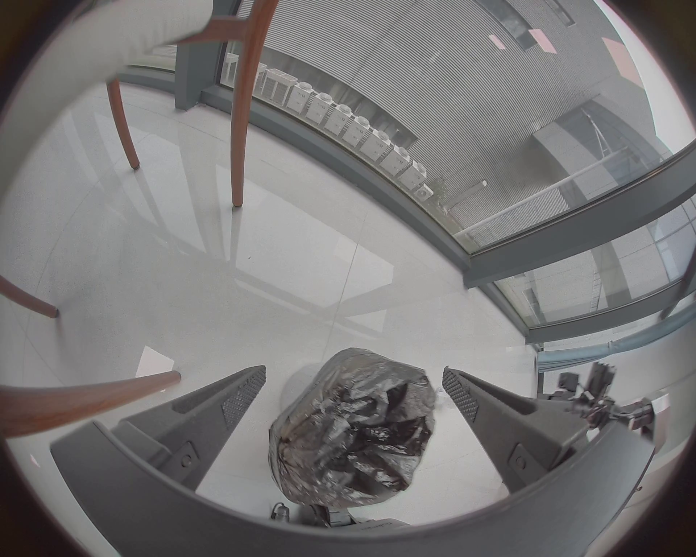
Input: What's the distance between point (401, 320) and point (195, 217) (metres)? Tell me briefly.
Output: Straight line: 0.641 metres.
Input: Tell me which of point (282, 352) and point (401, 320) sits nearer to the lens. Answer in a sentence.
Output: Point (282, 352) is closer.
Input: From where this photo was taken, how far away is point (269, 412) (metres)? Answer in a sentence.
Output: I'd say 0.324 metres.
Input: Point (219, 254) and point (280, 247): which of them is farther from the lens? Tell me briefly.
Output: Point (280, 247).
Input: Length of the straight line joining point (219, 254) and point (269, 412) (metres)? Answer in a sentence.
Output: That's roughly 0.353 metres.
Input: Please verify whether the lens is less than 0.25 metres from point (274, 167). (yes/no)
Output: no
Input: So how far away from us is point (195, 217) in this picture (metres)? Answer in a sentence.
Output: I'd say 0.338 metres.
Input: I want to know how far point (282, 352) is from point (280, 247). Give it in metres. Tell me briefly.
Output: Somewhere around 0.245 metres.
